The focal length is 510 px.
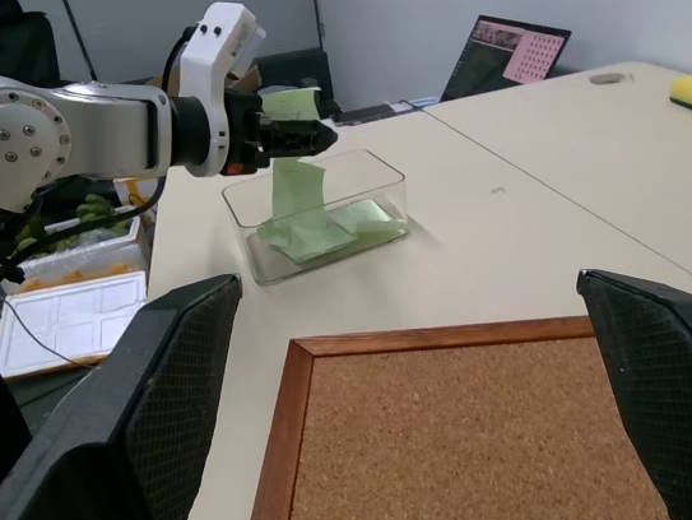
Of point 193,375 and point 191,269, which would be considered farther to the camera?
point 191,269

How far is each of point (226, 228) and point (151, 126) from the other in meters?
0.176

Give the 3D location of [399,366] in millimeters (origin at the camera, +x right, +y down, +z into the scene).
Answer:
(31, 61, 290)

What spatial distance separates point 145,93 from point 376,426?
24.3cm

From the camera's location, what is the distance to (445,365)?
0.285 meters

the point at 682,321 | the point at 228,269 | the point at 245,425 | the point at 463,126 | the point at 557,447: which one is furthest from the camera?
the point at 463,126

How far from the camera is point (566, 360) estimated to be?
0.899 feet

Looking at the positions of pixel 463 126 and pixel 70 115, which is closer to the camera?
pixel 70 115

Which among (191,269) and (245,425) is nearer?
(245,425)

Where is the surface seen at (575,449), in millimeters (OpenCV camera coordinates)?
(105, 87, 229)

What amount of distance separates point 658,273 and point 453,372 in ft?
0.577

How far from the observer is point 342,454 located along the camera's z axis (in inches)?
9.69

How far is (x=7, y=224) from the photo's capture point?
28.9cm

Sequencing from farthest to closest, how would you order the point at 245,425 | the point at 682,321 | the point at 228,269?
the point at 228,269
the point at 245,425
the point at 682,321

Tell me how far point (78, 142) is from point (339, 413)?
214 mm

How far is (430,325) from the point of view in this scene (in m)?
0.328

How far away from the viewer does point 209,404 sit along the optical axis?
0.271ft

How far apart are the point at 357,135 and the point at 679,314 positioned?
2.034 ft

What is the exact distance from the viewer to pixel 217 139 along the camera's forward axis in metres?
0.345

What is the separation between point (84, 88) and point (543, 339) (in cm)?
30.8

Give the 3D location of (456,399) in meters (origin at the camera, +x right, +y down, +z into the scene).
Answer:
(0.058, 0.073, 0.263)

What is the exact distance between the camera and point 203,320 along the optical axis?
0.081 m

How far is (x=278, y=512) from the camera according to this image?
225 millimetres
